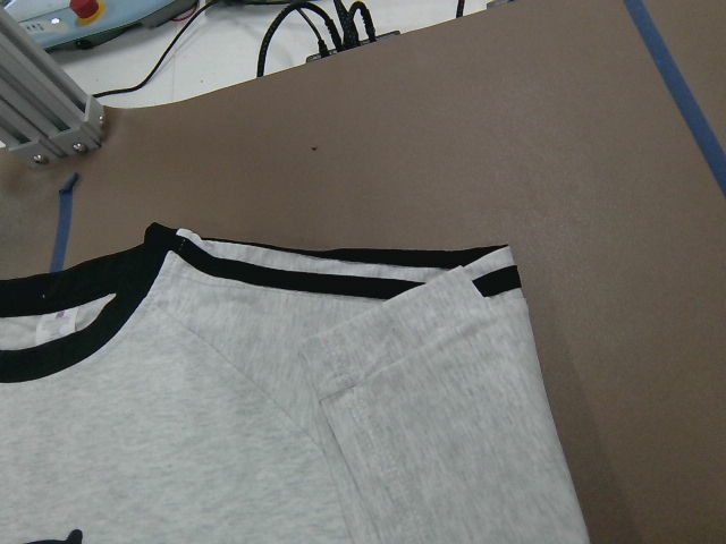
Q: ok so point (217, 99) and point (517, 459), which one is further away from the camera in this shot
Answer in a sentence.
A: It would be point (217, 99).
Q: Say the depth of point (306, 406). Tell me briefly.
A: Estimated at 267mm.
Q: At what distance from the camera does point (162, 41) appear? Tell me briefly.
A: About 598mm.
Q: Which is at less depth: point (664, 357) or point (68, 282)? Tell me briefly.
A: Point (664, 357), it seems.
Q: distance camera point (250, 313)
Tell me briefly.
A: Maybe 298mm.
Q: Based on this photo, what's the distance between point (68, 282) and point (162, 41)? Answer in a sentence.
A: That's roughly 375mm.
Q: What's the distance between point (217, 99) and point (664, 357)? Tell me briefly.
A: Straight line: 328mm.
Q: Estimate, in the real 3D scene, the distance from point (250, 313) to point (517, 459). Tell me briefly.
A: Around 160mm, point to point.
